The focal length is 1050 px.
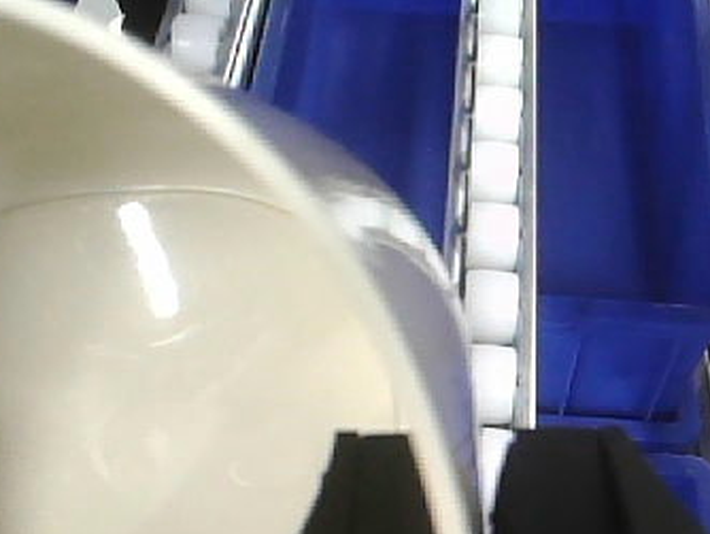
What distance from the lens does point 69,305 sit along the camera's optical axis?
0.586ft

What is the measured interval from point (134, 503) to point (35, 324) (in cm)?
3.3

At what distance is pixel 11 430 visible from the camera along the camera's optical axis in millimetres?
182

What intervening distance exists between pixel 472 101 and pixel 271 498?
34.2 centimetres

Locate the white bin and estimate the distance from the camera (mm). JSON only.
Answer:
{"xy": [75, 445], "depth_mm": 181}

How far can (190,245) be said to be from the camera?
17.2cm

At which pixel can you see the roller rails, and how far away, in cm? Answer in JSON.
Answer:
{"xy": [509, 105], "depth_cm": 48.1}

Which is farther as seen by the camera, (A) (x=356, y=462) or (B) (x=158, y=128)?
(B) (x=158, y=128)

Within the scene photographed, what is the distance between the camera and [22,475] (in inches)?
7.17

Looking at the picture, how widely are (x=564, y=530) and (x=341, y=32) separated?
0.950 metres

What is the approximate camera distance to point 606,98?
93.7 cm

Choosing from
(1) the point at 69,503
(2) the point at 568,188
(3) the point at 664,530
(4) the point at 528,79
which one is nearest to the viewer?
(3) the point at 664,530

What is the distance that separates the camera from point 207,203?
16.8 cm

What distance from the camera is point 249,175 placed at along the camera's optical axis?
16.3cm

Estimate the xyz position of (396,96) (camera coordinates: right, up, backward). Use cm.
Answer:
(3.8, 15.6, -96.5)

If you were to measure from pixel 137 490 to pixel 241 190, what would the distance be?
0.173 feet

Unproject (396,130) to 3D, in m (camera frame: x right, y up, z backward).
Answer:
(0.037, 0.122, -0.943)

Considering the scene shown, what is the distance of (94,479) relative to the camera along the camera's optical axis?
180mm

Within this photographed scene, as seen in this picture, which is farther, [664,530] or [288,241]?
[288,241]
